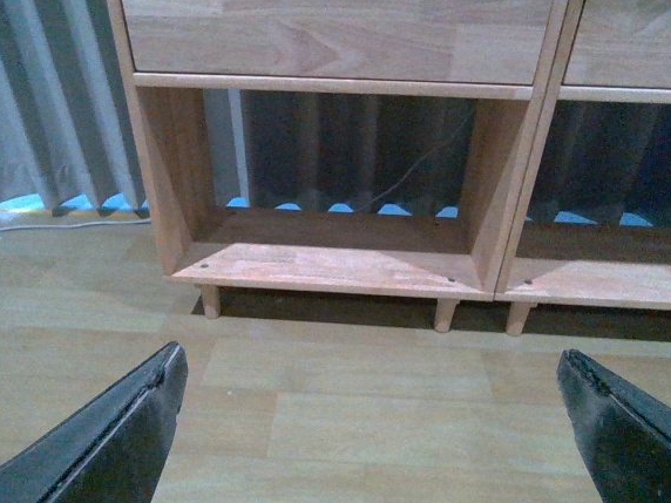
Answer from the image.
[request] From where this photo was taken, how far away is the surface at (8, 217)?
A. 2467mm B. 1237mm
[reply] B.
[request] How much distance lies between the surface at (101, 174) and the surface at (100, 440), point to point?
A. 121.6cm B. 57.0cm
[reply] A.
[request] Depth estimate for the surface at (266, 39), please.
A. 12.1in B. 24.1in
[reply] B.
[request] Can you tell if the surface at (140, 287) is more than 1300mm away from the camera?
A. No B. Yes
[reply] A.
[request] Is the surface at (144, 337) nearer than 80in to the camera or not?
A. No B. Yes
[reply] B.
